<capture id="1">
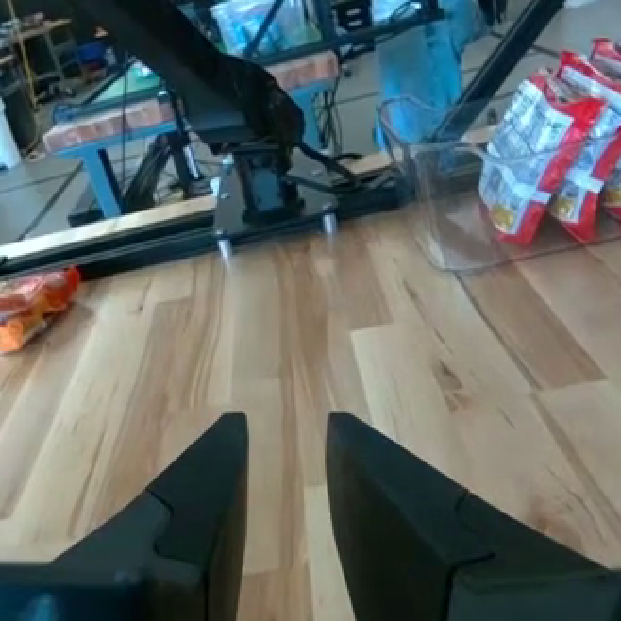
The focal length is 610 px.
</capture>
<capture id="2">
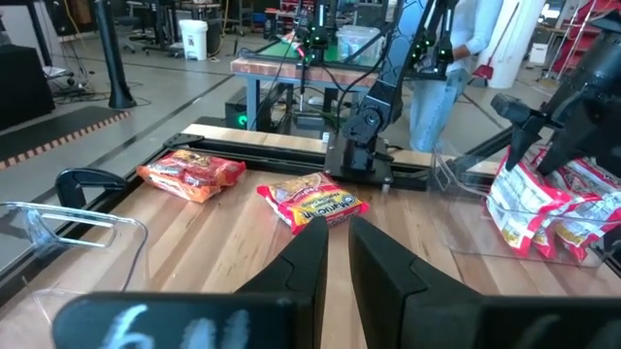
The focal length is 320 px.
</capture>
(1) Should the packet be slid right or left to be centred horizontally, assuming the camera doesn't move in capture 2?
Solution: Right.
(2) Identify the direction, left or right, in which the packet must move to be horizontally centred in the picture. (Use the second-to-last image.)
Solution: Left.
